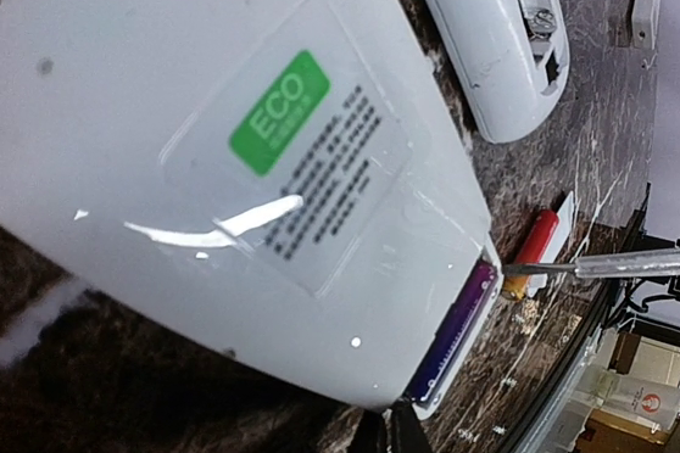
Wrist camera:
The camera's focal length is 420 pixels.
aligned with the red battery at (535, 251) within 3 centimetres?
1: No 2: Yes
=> 1: No
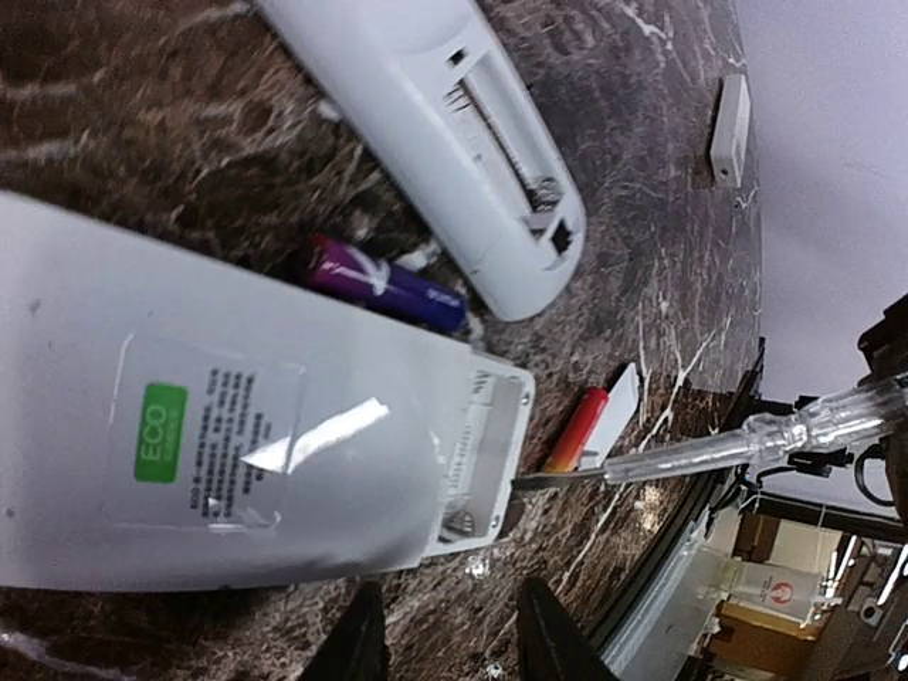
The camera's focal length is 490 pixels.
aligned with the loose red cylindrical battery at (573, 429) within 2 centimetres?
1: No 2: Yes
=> 1: No
